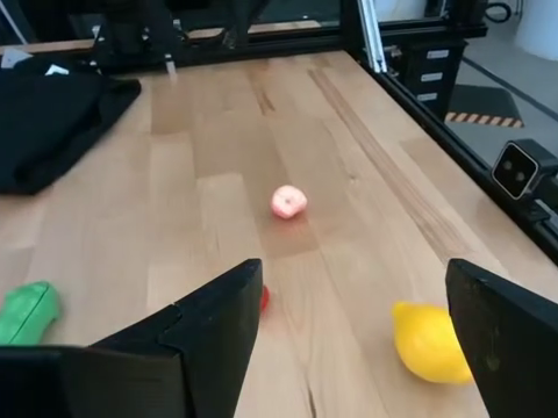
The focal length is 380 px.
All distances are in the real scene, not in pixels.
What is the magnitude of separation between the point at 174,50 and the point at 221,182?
1.077 feet

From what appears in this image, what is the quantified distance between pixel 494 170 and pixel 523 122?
2142 millimetres

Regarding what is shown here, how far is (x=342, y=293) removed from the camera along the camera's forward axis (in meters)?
0.29

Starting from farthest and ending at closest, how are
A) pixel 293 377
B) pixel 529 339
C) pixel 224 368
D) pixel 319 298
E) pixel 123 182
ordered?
pixel 123 182, pixel 319 298, pixel 293 377, pixel 224 368, pixel 529 339

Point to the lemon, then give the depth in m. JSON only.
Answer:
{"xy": [429, 343], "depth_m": 0.215}

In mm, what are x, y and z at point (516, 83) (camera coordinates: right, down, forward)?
(1647, -877, 2450)

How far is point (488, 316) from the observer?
0.08 m

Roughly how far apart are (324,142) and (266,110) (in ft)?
0.35

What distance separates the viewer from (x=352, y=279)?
0.971 ft

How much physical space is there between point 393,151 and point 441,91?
16.23 inches

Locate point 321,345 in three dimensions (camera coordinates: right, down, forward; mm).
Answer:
(30, 94, 256)

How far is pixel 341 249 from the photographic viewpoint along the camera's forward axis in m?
0.32

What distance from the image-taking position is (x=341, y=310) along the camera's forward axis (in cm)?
27.6

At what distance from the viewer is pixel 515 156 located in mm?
329

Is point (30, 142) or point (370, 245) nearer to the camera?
point (370, 245)

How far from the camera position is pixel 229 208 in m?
0.37

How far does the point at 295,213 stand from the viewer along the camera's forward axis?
1.125 ft

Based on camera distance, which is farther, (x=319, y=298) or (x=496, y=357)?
(x=319, y=298)
